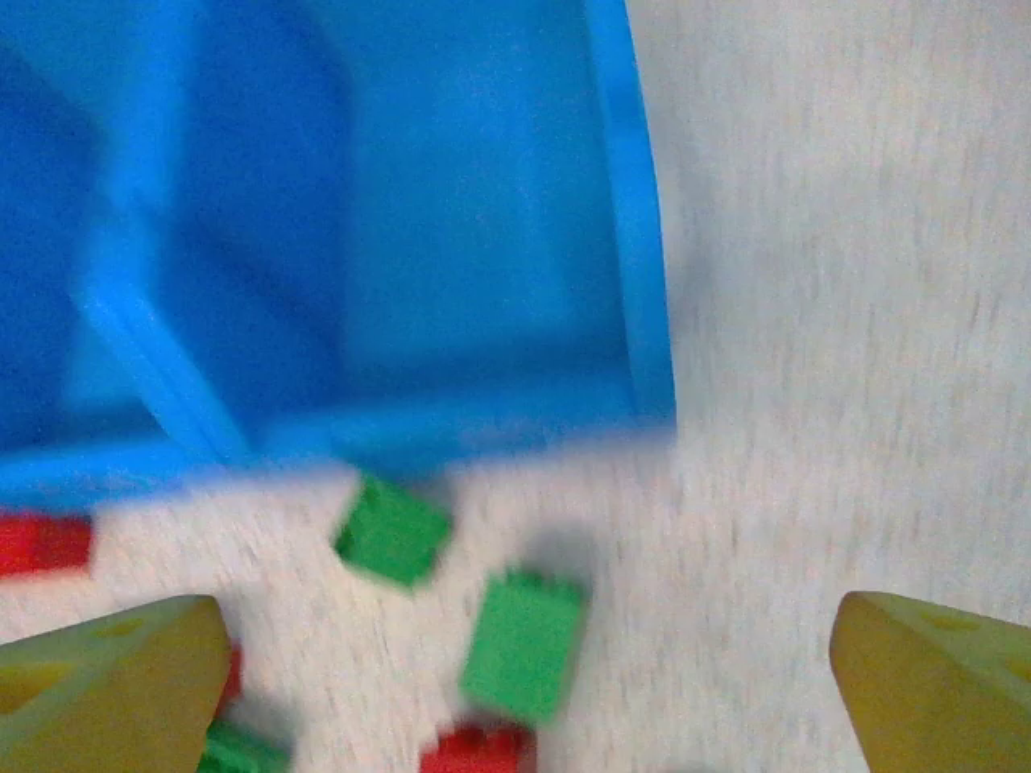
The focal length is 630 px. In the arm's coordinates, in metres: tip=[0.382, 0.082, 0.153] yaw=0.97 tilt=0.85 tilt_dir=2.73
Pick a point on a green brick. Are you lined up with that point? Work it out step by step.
Green brick: pixel (519, 644)
Where the gripper would land if it went straight down: (613, 630)
Gap right in the image ≈ -0.027 m
Gap up in the image ≈ -0.004 m
Image right, in the arm's axes = (cos(yaw), sin(yaw)) = (cos(0.97), sin(0.97)) = (0.565, 0.825)
Image up, in the arm's axes = (-sin(yaw), cos(yaw)) = (-0.825, 0.565)
Move = gap right * image right + gap up * image up = -0.027 * (0.565, 0.825) + (-0.004) * (-0.825, 0.565) = (-0.012, -0.025) m
Goal = tip + move = (0.382, 0.082) + (-0.012, -0.025) = (0.370, 0.057) m
Distance to move = sqrt((-0.012)^2 + (-0.025)^2) = 0.028 m
Lined up (within 0.02 m)? 0.028 >= 0.02, so no
